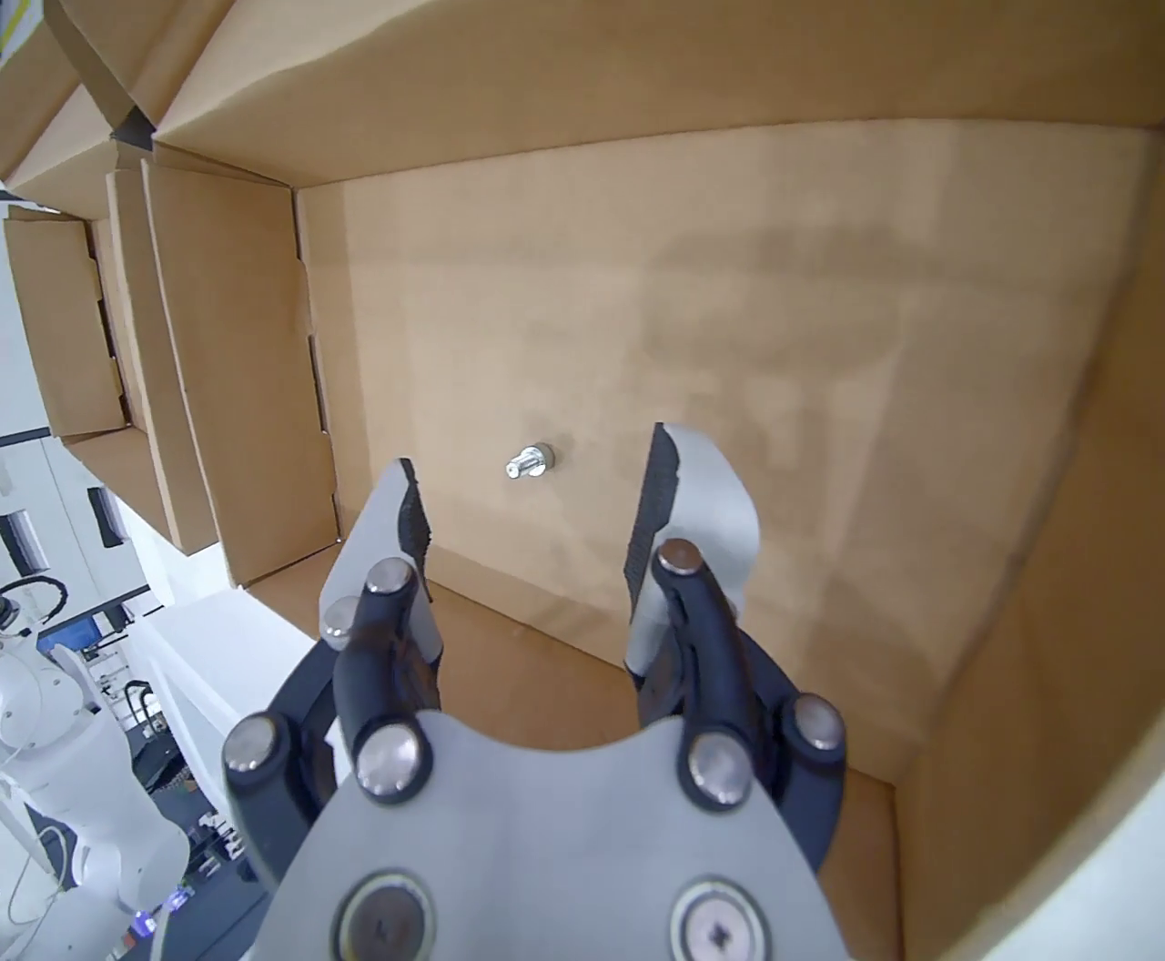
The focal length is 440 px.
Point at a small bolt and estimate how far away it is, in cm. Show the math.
Location: (530, 463)
Opposite edges: (507, 474), (554, 451)
Span in the image = sqrt((554 - 507)**2 + (474 - 451)**2) = 52 px
True span ~ 2.1 cm
Depth = focal length * true span / span in the image = 440 * 2.1 / 52 = 17.8 cm
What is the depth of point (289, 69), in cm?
11.3
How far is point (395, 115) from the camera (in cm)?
13.3
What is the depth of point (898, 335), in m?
0.109
